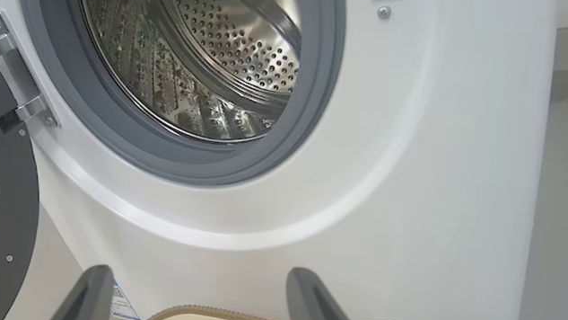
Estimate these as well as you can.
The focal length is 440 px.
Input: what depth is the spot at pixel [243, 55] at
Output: Approximately 80.2 centimeters
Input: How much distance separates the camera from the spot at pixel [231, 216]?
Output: Approximately 50.9 centimeters
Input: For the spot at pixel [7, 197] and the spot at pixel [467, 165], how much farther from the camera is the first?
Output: Approximately 10.5 centimeters
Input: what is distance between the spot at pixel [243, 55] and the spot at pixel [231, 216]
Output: Approximately 37.9 centimeters
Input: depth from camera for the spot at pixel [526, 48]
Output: Approximately 32.3 centimeters
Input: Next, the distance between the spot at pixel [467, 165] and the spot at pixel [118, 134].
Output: Approximately 35.8 centimeters
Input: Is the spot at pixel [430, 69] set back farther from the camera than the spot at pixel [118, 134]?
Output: No
